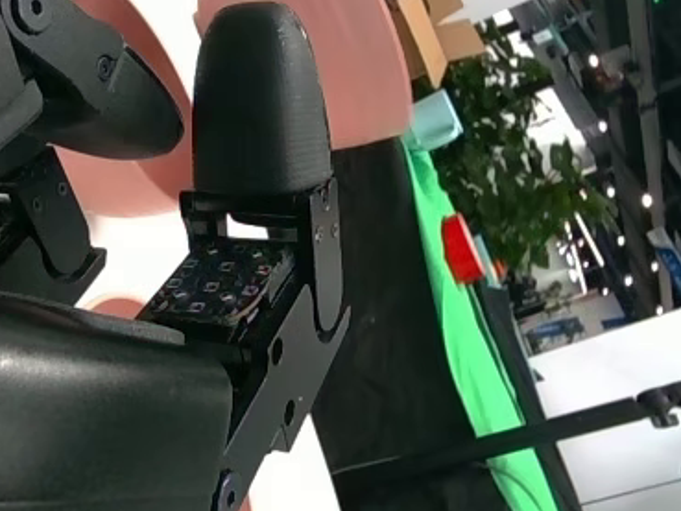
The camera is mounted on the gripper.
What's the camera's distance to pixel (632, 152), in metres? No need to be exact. 4.32
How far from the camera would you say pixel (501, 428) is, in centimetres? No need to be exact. 92
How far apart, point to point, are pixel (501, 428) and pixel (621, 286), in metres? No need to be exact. 3.86
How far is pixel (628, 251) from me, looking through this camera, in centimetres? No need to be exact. 444
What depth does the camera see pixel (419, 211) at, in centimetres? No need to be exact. 102
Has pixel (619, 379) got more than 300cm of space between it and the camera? No
